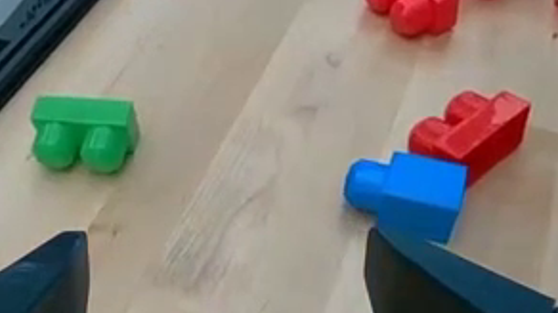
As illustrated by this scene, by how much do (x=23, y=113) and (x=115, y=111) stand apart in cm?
9.0

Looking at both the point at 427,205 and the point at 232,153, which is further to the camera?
the point at 232,153

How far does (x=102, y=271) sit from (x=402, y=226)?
16.7cm

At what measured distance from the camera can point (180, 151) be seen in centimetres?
39.6

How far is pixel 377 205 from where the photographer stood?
34.8 cm

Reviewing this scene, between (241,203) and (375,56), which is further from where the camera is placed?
(375,56)

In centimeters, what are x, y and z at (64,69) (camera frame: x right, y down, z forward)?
(-16.1, -6.6, 44.6)

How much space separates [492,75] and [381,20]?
9.0 centimetres

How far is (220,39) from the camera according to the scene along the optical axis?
0.468 m

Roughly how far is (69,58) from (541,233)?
0.334 metres

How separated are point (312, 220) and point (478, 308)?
11.22 inches

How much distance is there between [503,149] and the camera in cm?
38.6

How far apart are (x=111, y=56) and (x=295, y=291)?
0.234 meters

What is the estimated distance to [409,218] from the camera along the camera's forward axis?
13.60 inches

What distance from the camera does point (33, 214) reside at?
14.17 inches

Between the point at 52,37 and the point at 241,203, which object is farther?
the point at 52,37

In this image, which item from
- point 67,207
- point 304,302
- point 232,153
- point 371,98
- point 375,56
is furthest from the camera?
point 375,56

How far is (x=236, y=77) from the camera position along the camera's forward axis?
441mm

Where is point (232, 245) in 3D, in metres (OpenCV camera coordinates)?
(-0.027, 0.050, 0.351)

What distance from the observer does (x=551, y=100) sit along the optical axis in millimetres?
428

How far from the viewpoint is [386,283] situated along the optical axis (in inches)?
4.02

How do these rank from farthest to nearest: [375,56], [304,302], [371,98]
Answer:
[375,56], [371,98], [304,302]

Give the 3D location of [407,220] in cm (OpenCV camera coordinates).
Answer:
(6.7, 3.4, 34.7)
